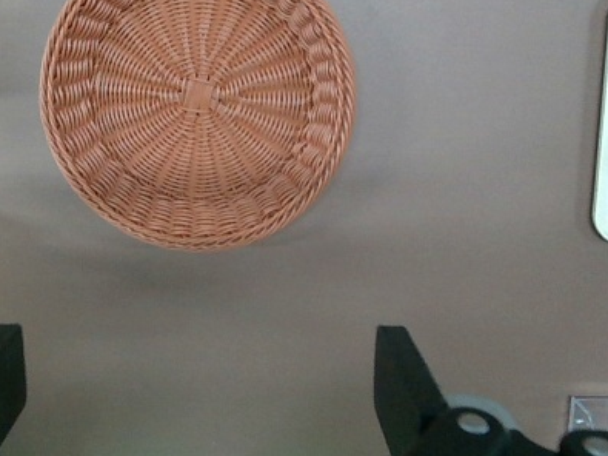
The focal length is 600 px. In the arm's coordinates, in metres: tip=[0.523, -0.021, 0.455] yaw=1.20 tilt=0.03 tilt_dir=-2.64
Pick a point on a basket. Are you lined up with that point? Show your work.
Basket: at (197, 91)
Where the gripper would land: (246, 132)
Offset right in the picture ≈ -0.047 m
Offset up in the picture ≈ 0.042 m
Picture right, in the arm's axes = (cos(yaw), sin(yaw)) = (cos(1.20), sin(1.20)) = (0.362, 0.932)
Picture up, in the arm's axes = (-sin(yaw), cos(yaw)) = (-0.932, 0.362)
Move = offset right × picture right + offset up × picture up = -0.047 × (0.362, 0.932) + 0.042 × (-0.932, 0.362) = (-0.056, -0.029) m
Target = tip + move = (0.523, -0.021) + (-0.056, -0.029) = (0.467, -0.050) m
Length of the move = √((-0.056)² + (-0.029)²) = 0.063 m
Lined up (within 0.02 m)? 0.063 ≥ 0.02, so no
